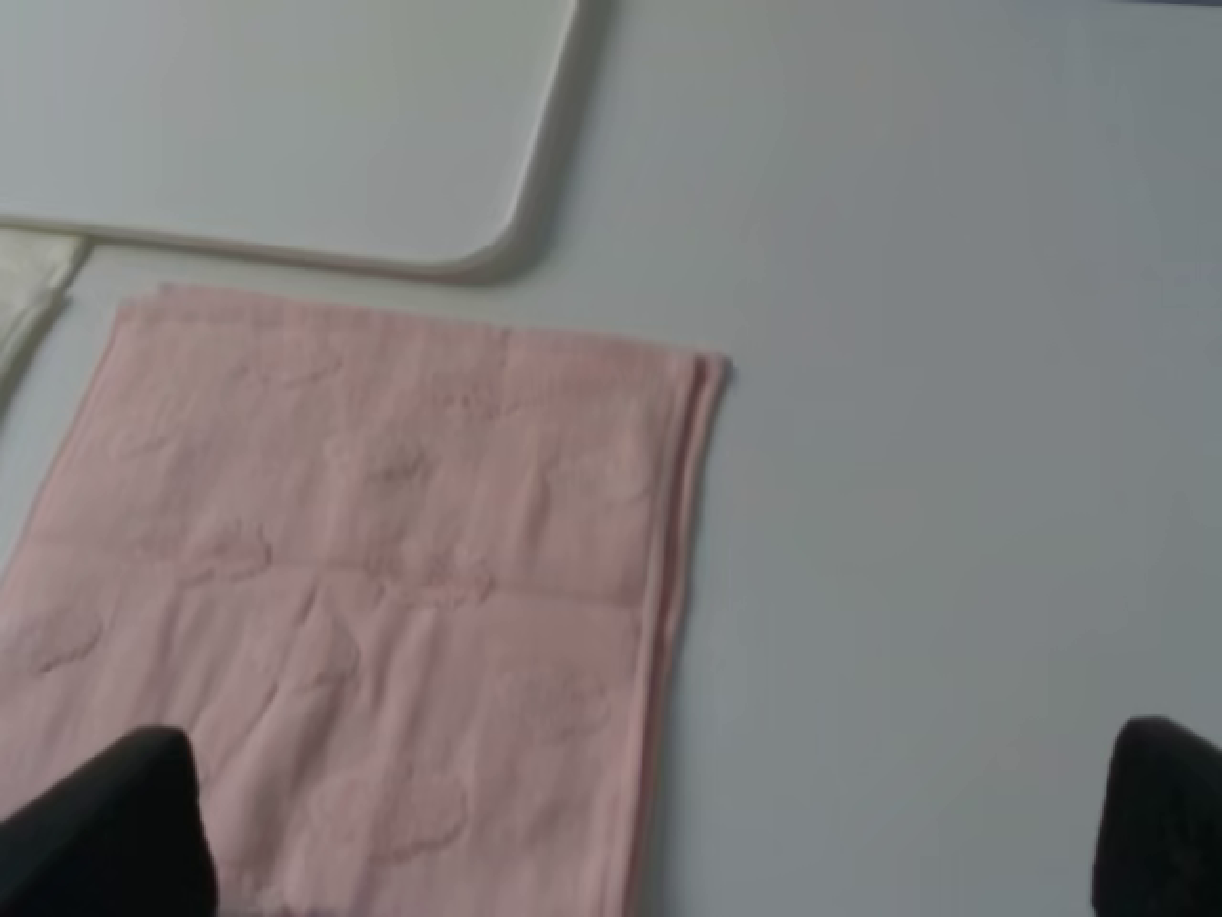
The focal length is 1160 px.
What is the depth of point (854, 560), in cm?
41.0
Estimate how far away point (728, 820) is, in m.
0.37
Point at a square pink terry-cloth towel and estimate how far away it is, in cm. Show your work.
Location: (371, 549)
Opposite edges: (18, 554), (669, 665)
Apparent size = sqrt((669 - 18)**2 + (665 - 554)**2) = 660 px
Physical size ~ 23.2 cm
Depth = focal length * physical size / apparent size = 1160 * 23.2 / 660 = 40.8 cm
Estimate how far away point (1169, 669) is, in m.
0.39
